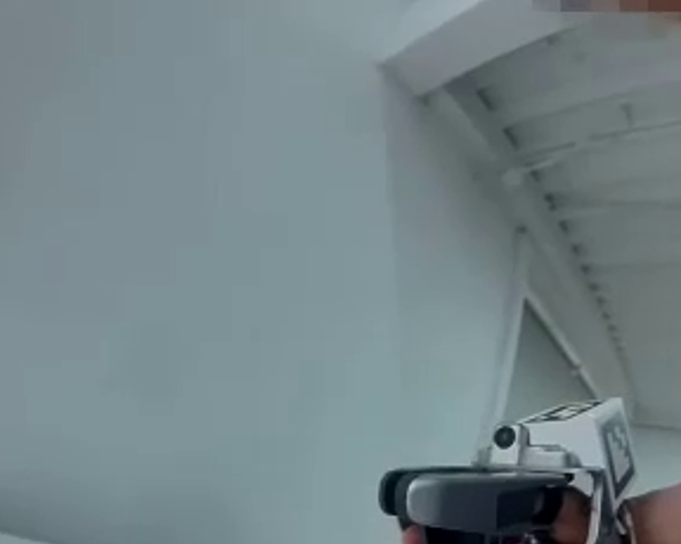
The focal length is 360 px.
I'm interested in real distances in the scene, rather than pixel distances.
distance between the spot at pixel <440, 434> and the spot at pixel <353, 171>	1.00 metres
depth reading for the spot at pixel <535, 296>	1.98 metres
depth order the spot at pixel <450, 214> vs the spot at pixel <665, 396> - farther	the spot at pixel <665, 396>
viewer distance to the spot at pixel <440, 434>	1.24 metres
